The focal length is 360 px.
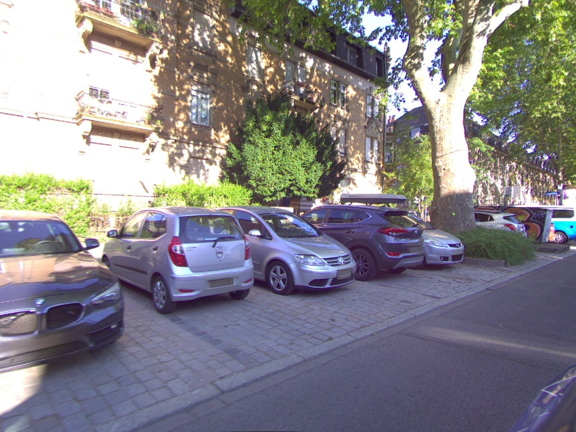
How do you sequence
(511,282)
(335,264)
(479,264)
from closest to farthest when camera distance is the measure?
(335,264), (511,282), (479,264)

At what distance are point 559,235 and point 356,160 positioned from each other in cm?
1349

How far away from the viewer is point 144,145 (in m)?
16.0

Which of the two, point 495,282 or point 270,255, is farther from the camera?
point 495,282

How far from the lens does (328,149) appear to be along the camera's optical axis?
733 inches

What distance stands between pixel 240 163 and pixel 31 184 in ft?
30.5

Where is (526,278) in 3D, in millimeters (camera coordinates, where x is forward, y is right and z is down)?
(8801, 5583, 1422)

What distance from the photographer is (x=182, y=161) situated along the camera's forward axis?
17.9 metres

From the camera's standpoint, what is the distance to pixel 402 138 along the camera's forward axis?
102 ft

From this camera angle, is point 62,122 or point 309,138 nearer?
point 62,122

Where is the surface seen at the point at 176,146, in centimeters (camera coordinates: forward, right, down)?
(1761, -561, -337)

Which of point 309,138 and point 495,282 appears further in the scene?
point 309,138

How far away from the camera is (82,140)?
46.0 feet

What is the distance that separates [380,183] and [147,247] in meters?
27.7

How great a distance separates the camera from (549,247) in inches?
607

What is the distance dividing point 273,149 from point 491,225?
9537mm

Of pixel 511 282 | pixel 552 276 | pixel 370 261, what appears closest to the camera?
pixel 370 261

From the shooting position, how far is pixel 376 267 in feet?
25.9

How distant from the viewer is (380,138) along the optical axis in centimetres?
3102

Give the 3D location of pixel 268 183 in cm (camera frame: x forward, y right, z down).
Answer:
(1762, -98, -153)

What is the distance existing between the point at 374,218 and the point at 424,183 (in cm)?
2166

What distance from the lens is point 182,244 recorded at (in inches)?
200

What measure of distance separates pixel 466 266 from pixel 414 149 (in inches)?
873
